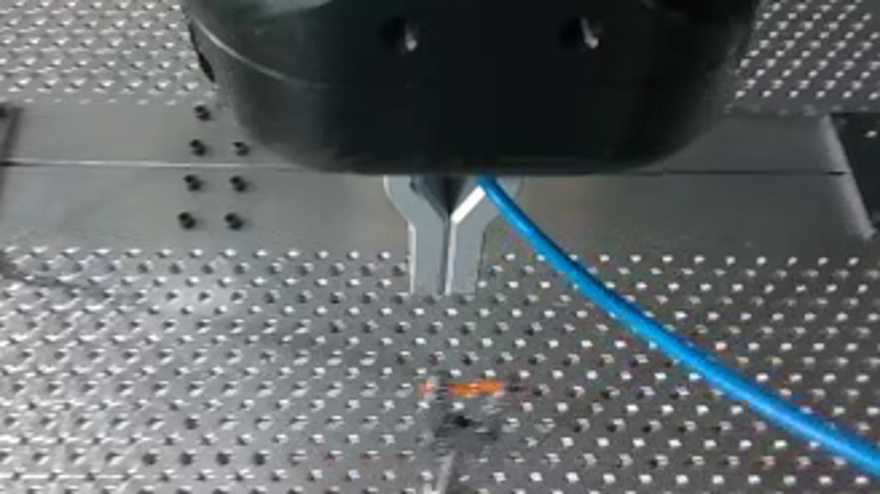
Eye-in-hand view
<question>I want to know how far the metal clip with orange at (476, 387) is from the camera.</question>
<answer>The z-distance from the camera to the metal clip with orange at (476, 387) is 47.5cm.</answer>
